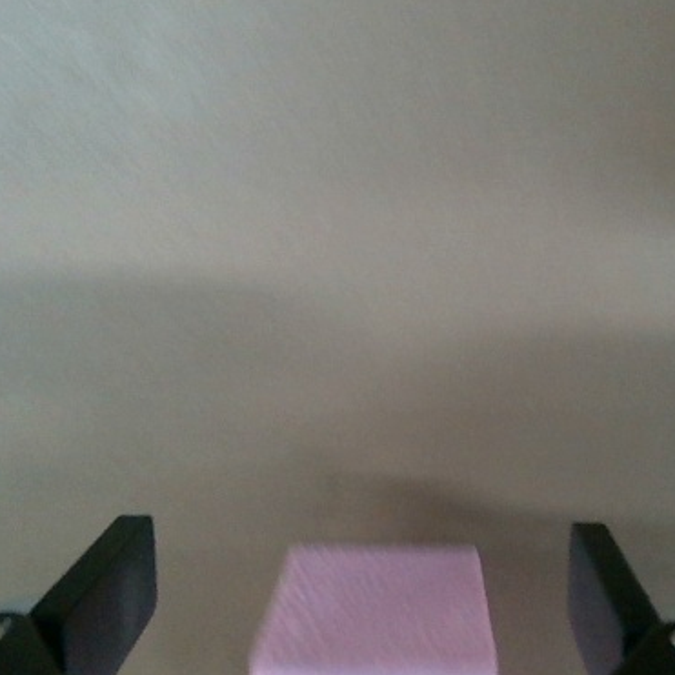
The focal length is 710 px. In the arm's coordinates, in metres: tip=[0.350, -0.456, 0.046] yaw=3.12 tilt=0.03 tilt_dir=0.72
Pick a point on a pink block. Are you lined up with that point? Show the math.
Pink block: at (375, 634)
Spot straight below the gripper: (378, 472)
Error right in the image ≈ 0.002 m
Error up in the image ≈ -0.017 m
Image right, in the arm's axes = (cos(yaw), sin(yaw)) = (cos(3.12), sin(3.12)) = (-1.000, 0.022)
Image up, in the arm's axes = (-sin(yaw), cos(yaw)) = (-0.022, -1.000)
Move = error right × image right + error up × image up = 0.002 × (-1.000, 0.022) + (-0.017) × (-0.022, -1.000) = (-0.002, 0.017) m
Target = tip + move = (0.350, -0.456) + (-0.002, 0.017) = (0.348, -0.439) m
Distance to move = √((-0.002)² + 0.017²) = 0.017 m
Lined up (within 0.02 m)? 0.017 < 0.02, so yes
